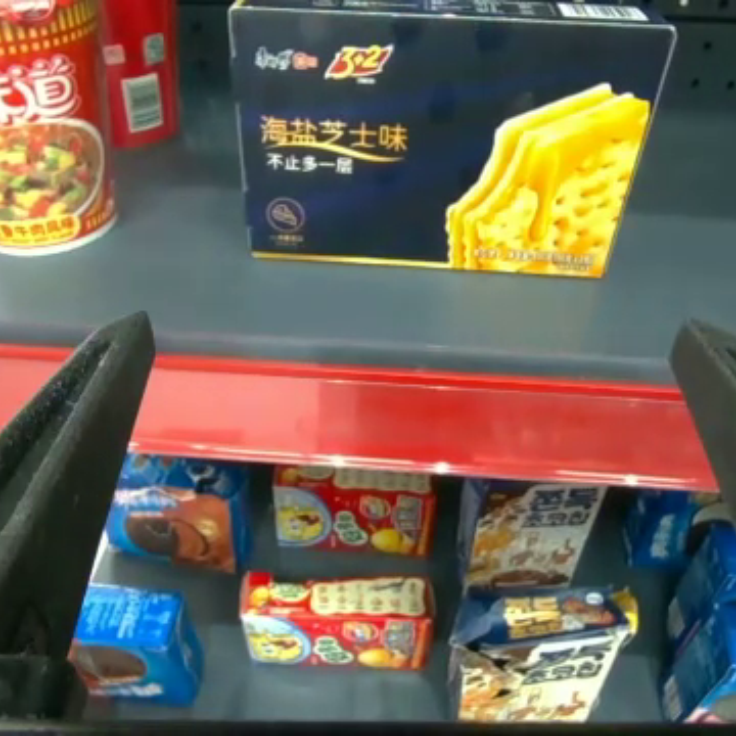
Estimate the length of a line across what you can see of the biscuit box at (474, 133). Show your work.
Real span ≈ 15.0 cm
Edges: (238, 120), (642, 143)
Apparent span = sqrt((642 - 238)^2 + (143 - 120)^2) = 405 px
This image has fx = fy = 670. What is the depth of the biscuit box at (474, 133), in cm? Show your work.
Depth = focal length * real span / apparent span = 670 * 15.0 / 405 = 24.8 cm
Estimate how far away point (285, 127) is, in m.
0.255
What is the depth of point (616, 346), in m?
0.243
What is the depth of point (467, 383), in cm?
23.3
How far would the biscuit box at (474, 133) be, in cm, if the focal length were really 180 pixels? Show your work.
Depth = focal length * real span / apparent span = 180 * 15.0 / 405 = 6.7 cm
